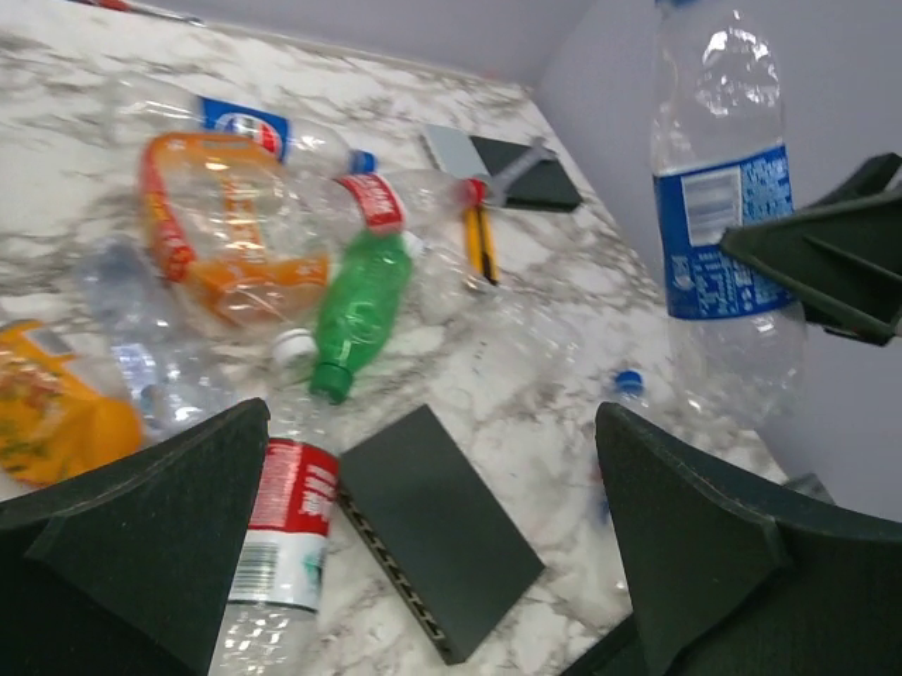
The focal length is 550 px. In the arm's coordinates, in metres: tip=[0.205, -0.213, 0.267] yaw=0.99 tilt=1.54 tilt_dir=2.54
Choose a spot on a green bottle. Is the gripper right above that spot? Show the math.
Green bottle: pixel (361, 303)
Going straight down, the gripper lands at: (254, 581)
Error right in the image ~ 0.036 m
Error up in the image ~ 0.210 m
Image right, in the arm's axes = (cos(yaw), sin(yaw)) = (cos(0.99), sin(0.99)) = (0.549, 0.836)
Image up, in the arm's axes = (-sin(yaw), cos(yaw)) = (-0.836, 0.549)
Move = error right * image right + error up * image up = 0.036 * (0.549, 0.836) + 0.210 * (-0.836, 0.549) = (-0.156, 0.145) m
Target = tip + move = (0.205, -0.213) + (-0.156, 0.145) = (0.049, -0.068) m
Length of the move = sqrt((-0.156)**2 + 0.145**2) = 0.213 m
Lined up (within 0.02 m)? 0.213 >= 0.02, so no
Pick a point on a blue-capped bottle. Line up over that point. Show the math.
Blue-capped bottle: pixel (719, 148)
Going straight down, the gripper lands at: (254, 581)
Error right in the image ~ 0.118 m
Error up in the image ~ 0.149 m
Image right, in the arm's axes = (cos(yaw), sin(yaw)) = (cos(0.99), sin(0.99)) = (0.549, 0.836)
Image up, in the arm's axes = (-sin(yaw), cos(yaw)) = (-0.836, 0.549)
Move = error right * image right + error up * image up = 0.118 * (0.549, 0.836) + 0.149 * (-0.836, 0.549) = (-0.060, 0.180) m
Target = tip + move = (0.205, -0.213) + (-0.060, 0.180) = (0.145, -0.033) m
Length of the move = sqrt((-0.060)**2 + 0.180**2) = 0.190 m
Lined up already (within 0.02 m)? 0.190 >= 0.02, so no
